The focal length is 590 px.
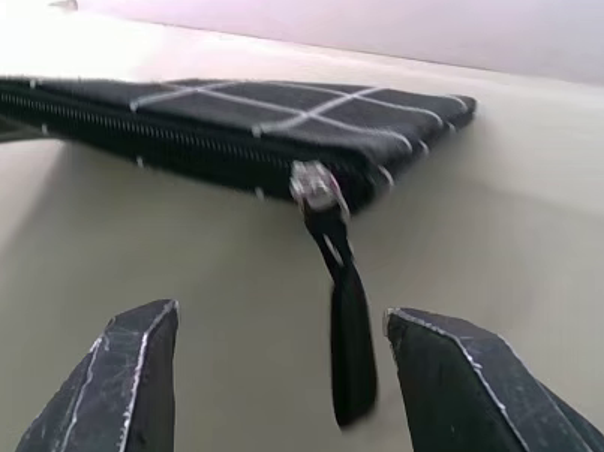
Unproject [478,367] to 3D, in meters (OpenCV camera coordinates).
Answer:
(0.021, 0.017, 0.073)

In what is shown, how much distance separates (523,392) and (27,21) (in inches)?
16.22

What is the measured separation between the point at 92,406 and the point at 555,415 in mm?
51

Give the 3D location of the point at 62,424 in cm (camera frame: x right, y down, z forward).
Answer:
(-2.6, 2.1, 6.0)

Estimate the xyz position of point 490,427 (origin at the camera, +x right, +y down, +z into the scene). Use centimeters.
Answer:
(2.1, 2.3, 6.7)

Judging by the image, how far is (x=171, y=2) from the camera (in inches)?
13.57

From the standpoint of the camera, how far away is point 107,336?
75mm

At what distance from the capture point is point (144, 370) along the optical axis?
0.067 m

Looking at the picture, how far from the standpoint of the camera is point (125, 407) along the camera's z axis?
0.062 metres

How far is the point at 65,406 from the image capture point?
0.063m

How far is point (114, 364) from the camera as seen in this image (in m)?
0.068

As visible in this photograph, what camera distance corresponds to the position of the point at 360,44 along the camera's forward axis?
0.895 feet

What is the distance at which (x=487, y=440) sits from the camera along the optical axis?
0.068 meters

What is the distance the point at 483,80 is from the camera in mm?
237
